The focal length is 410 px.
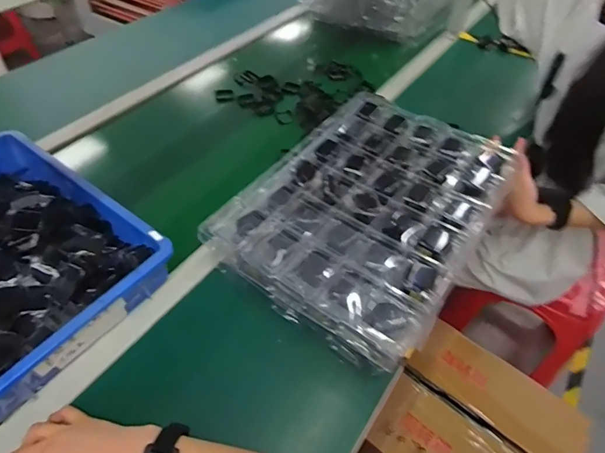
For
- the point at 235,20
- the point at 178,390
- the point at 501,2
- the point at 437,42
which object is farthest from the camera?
the point at 235,20

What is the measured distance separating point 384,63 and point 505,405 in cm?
94.0

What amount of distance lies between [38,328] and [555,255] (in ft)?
3.059

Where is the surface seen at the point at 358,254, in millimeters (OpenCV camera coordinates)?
(76, 38, 572)

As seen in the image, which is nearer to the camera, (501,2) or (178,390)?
(178,390)

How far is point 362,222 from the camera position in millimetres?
592

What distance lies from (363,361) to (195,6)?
127.0 cm

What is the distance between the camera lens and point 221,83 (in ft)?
3.187

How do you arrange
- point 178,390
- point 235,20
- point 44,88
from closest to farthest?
point 178,390
point 44,88
point 235,20

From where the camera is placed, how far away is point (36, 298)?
0.494m

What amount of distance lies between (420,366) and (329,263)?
1.603 ft

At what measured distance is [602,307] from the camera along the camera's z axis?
1003 mm

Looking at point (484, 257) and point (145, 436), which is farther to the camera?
point (484, 257)

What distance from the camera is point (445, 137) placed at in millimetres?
711

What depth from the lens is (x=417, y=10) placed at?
119.9 cm

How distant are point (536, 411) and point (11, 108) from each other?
134.4 cm

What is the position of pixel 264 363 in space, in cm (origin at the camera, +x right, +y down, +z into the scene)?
(-5.6, 20.3, 60.2)

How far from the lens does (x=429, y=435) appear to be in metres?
0.761

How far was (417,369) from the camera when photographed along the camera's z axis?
0.903 metres

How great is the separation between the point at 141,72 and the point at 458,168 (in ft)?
2.919

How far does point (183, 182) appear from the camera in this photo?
30.03 inches

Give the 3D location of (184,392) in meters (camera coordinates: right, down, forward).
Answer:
(-0.178, 0.250, 0.607)
